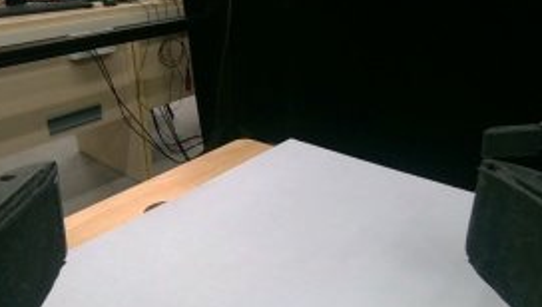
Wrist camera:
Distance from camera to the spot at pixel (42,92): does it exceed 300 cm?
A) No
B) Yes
A
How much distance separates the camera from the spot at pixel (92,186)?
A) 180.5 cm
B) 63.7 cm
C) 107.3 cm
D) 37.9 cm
A
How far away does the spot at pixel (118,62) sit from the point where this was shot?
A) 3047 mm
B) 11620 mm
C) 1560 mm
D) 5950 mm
C
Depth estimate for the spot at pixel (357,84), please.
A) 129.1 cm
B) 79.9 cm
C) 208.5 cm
A
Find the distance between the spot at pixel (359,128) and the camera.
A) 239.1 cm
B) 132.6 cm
B
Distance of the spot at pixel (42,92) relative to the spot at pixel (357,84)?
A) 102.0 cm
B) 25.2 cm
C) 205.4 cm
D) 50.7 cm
A
